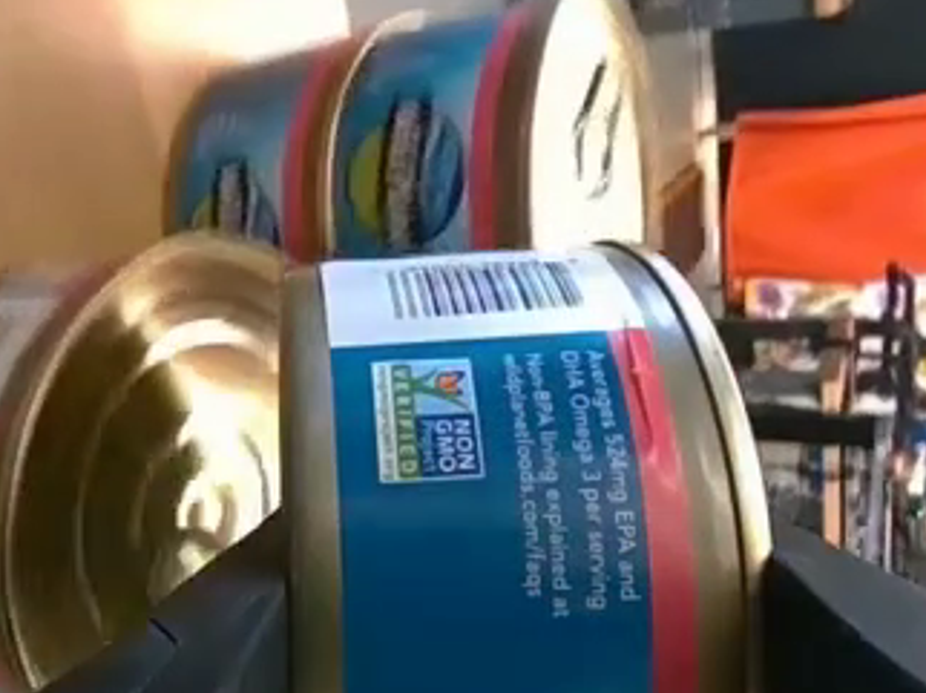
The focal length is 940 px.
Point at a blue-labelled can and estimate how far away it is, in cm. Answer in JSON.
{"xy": [527, 510], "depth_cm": 8.3}
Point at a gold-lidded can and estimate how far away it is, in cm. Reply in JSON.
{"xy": [61, 464], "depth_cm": 12.2}
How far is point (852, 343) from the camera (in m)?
3.719
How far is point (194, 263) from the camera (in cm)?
13.6
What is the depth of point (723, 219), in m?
4.510
